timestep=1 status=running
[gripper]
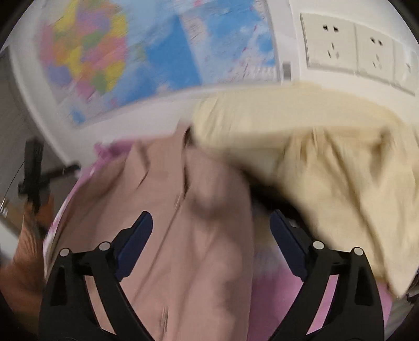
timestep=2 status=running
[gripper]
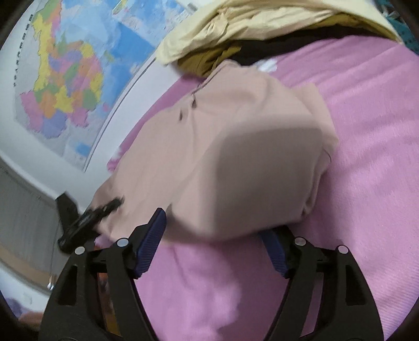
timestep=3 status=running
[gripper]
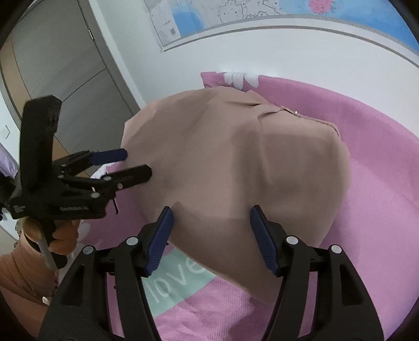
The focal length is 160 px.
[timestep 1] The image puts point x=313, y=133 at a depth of 0.15 m.
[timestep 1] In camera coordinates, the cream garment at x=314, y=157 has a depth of 0.15 m.
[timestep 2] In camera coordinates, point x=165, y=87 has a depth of 0.44 m.
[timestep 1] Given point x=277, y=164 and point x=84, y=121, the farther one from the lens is point x=84, y=121.
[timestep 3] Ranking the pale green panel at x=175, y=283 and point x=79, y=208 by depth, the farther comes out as the pale green panel at x=175, y=283.
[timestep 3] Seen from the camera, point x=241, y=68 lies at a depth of 0.26 m.
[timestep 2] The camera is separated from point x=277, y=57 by 0.21 m.
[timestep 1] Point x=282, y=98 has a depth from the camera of 0.17 m.
